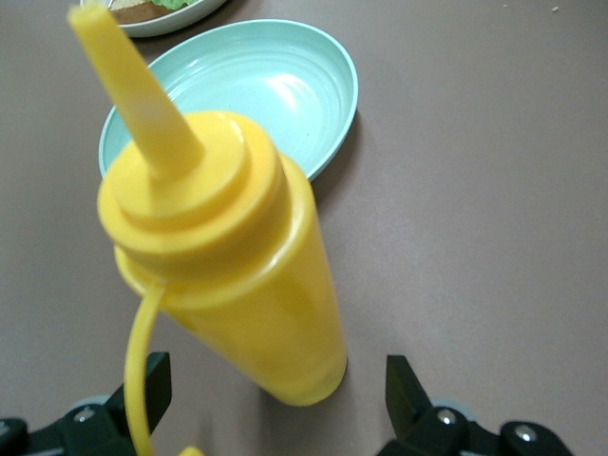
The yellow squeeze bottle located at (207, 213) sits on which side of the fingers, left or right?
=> Left
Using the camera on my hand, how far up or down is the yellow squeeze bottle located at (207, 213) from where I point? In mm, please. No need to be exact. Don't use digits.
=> Up seventy-three millimetres
